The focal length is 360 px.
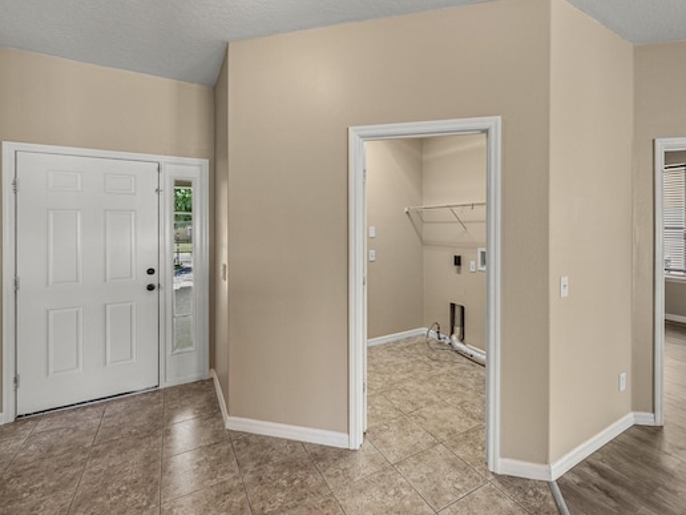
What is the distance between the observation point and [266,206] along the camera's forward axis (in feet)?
8.14

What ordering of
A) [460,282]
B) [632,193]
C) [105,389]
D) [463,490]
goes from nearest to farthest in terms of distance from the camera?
1. [463,490]
2. [632,193]
3. [105,389]
4. [460,282]

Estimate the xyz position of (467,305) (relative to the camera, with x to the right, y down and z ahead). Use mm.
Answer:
(1431, 536, 4032)

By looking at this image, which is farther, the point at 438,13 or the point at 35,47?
the point at 35,47

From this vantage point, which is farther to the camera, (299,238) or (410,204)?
(410,204)

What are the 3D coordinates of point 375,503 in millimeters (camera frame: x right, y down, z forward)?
(180, 1265, 1921)

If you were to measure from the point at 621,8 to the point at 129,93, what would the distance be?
3.61 m

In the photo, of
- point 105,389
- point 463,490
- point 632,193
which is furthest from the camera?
point 105,389

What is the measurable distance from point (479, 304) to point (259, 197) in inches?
104

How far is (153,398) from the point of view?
10.5ft

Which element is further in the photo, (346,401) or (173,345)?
(173,345)

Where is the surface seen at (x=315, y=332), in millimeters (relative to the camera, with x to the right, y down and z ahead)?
(-166, 483, 2430)

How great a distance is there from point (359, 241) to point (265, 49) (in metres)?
1.46

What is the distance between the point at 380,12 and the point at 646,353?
292 cm

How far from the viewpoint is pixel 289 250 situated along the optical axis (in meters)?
2.46

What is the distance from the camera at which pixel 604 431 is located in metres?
2.29

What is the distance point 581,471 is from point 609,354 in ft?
2.48

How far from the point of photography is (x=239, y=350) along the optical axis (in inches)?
103

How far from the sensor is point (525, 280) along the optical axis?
1.96 meters

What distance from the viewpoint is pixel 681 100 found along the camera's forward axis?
89.2 inches

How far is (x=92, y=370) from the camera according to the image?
3.17m

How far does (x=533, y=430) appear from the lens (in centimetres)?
201

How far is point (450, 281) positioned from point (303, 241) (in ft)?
8.04
